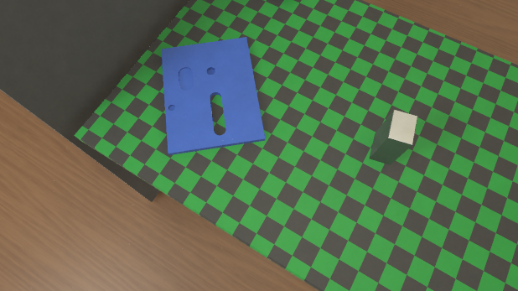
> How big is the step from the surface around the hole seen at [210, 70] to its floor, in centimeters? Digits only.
0.7
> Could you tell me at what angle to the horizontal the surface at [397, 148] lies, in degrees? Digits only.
90
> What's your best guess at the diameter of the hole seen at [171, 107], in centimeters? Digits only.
1.2
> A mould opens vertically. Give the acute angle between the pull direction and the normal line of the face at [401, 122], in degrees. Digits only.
0
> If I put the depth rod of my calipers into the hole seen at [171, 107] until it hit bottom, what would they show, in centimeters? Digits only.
0.5
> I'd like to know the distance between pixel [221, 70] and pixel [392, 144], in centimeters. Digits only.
33.0
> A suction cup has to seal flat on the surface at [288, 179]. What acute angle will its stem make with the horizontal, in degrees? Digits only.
90
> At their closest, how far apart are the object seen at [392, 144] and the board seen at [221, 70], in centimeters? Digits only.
17.9
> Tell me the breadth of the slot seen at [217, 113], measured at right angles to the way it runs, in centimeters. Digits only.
2.1
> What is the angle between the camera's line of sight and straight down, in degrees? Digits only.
21
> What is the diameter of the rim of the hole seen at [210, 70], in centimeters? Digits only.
1.7
